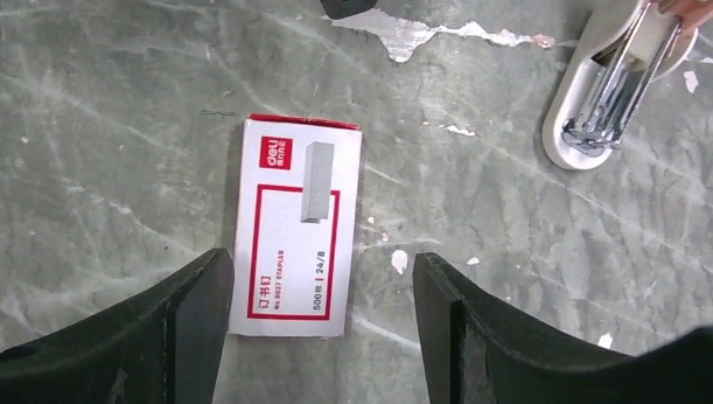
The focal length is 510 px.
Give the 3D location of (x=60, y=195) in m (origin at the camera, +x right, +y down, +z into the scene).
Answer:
(-0.095, -0.002, 0.158)

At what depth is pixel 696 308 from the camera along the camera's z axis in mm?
216

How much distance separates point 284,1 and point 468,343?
0.430 ft

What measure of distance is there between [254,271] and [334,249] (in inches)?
1.04

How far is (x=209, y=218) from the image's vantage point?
169mm

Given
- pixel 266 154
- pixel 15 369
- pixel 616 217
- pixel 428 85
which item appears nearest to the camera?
pixel 15 369

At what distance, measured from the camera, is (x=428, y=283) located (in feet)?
0.405

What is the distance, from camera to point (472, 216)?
7.49 inches

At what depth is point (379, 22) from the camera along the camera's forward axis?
178 millimetres

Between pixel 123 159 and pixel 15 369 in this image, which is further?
pixel 123 159

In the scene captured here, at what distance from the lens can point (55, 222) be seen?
15.8 centimetres

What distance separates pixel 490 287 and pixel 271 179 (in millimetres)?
94

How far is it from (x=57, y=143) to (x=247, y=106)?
6.1cm

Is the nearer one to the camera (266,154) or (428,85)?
(266,154)

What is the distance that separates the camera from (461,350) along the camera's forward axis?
0.090 metres

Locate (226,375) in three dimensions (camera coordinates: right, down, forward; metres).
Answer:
(-0.045, 0.060, 0.173)

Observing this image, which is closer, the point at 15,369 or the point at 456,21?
the point at 15,369

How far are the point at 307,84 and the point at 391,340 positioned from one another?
0.096 metres

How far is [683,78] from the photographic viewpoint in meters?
0.208

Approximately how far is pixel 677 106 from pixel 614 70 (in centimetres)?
4.8

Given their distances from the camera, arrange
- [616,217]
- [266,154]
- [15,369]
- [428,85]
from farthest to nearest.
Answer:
[616,217] → [428,85] → [266,154] → [15,369]

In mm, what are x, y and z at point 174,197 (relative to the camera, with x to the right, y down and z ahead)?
(-60, -1, 166)

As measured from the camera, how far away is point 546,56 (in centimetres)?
19.3
